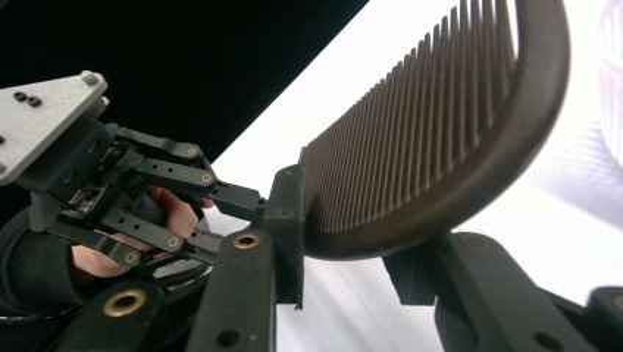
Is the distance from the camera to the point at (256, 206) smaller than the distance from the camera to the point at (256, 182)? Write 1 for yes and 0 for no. 1
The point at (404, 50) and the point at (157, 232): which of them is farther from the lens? Farther: the point at (404, 50)
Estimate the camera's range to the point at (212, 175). Maybe 18.1 cm.
